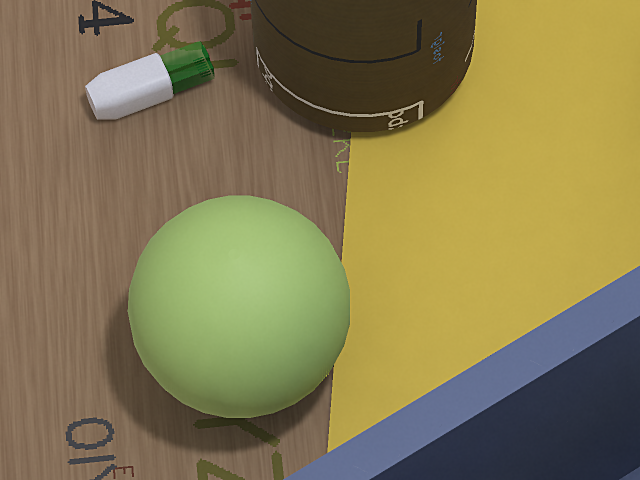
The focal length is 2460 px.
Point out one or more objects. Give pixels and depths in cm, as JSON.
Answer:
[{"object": "plug", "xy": [148, 81], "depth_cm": 79.9}]

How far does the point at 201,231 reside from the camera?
2.345ft

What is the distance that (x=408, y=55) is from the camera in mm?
760

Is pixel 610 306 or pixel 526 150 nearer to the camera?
pixel 610 306

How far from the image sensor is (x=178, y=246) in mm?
715

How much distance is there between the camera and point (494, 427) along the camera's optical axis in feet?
2.094

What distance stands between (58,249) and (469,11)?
15.1 centimetres

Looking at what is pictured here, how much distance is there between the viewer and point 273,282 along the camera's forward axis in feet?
2.318

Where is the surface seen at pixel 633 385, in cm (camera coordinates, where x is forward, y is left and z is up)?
(67.7, -8.6, -4.0)

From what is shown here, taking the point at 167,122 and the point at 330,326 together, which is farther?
the point at 167,122

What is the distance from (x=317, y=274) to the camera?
0.716m

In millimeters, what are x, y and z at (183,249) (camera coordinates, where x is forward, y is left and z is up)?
(713, 40, -3)

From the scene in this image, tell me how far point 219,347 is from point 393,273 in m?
0.091

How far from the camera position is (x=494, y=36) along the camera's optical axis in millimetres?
819

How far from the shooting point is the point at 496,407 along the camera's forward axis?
627mm

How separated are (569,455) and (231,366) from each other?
0.328 ft

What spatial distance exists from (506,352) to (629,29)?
220 mm
